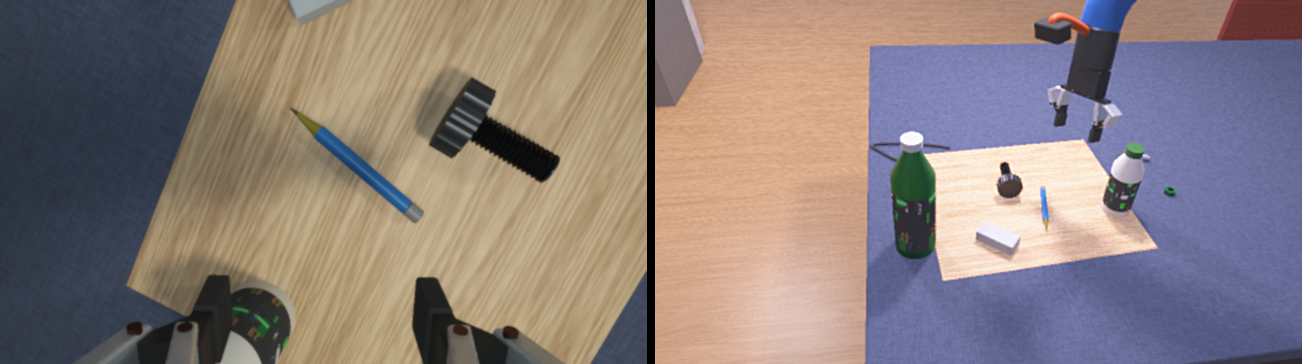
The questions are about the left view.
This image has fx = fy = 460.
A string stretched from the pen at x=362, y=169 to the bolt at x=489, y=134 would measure 8.3 centimeters.
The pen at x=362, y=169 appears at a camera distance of 30.7 centimeters.
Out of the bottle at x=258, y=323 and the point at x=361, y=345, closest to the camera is the bottle at x=258, y=323.
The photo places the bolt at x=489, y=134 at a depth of 27.3 centimeters.
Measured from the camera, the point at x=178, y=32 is 32.9 centimeters away.
